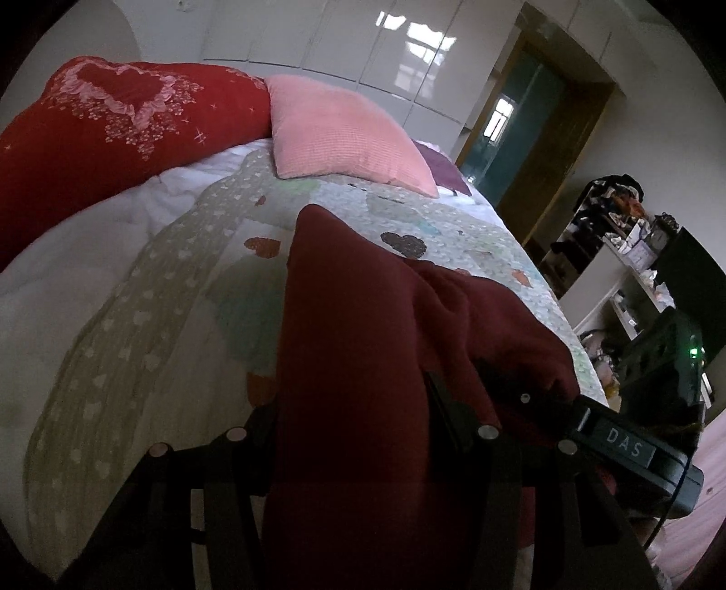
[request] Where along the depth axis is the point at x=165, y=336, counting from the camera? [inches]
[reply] 7.5 in.
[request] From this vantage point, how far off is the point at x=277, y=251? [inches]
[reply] 12.5 in.
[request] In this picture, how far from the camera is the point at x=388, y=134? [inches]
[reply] 21.4 in.
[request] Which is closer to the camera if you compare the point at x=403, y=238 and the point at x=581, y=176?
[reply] The point at x=403, y=238.
